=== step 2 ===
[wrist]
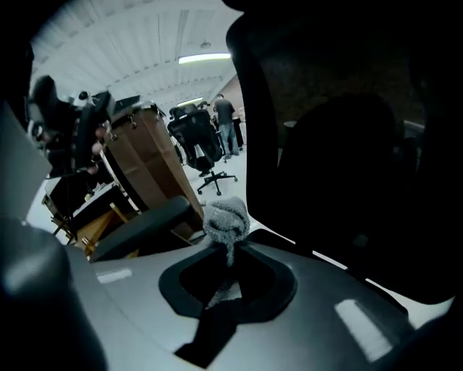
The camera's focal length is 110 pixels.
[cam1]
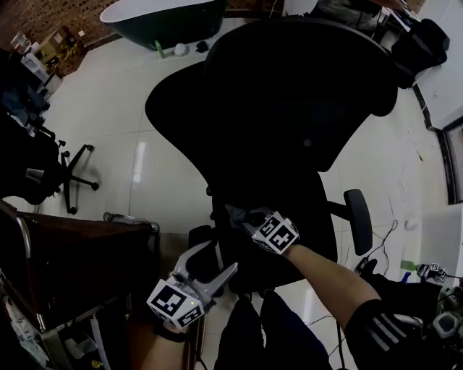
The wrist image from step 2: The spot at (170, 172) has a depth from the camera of 20.7 inches.
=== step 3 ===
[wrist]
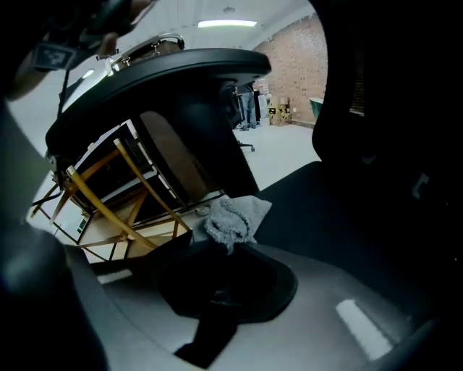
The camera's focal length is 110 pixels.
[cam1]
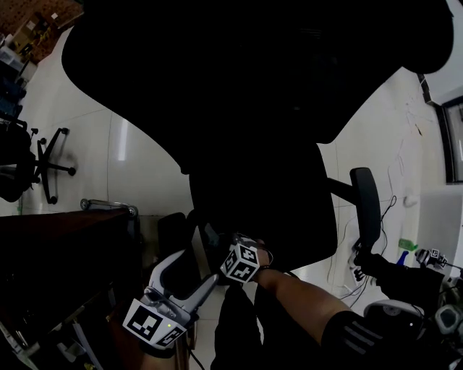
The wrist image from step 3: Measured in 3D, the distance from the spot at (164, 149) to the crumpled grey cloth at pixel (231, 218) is 21.3 inches.
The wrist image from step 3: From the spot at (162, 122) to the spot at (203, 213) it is 24.2 inches.
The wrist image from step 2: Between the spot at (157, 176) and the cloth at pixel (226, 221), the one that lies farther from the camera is the spot at (157, 176).
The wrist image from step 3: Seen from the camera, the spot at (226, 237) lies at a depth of 3.8 inches.
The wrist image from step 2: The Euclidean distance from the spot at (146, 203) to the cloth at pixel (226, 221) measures 25.8 inches.
